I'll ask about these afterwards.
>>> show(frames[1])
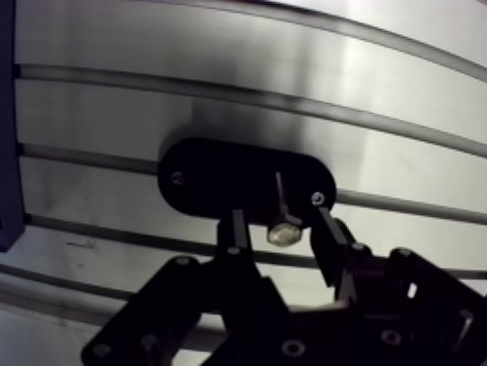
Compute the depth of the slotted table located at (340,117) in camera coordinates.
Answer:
approximately 0.214 metres
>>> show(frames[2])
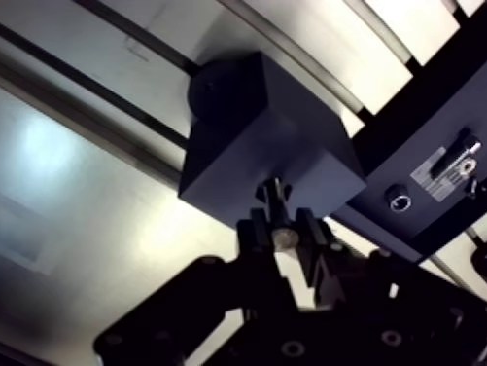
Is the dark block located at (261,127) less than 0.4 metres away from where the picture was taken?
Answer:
yes
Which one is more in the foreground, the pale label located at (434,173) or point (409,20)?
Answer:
point (409,20)
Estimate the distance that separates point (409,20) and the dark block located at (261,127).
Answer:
approximately 0.127 metres
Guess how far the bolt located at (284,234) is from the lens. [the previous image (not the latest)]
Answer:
approximately 0.175 metres
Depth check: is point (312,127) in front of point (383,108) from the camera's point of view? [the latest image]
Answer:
yes
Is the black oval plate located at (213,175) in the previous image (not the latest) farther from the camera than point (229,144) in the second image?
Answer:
yes
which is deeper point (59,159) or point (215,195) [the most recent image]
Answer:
point (59,159)
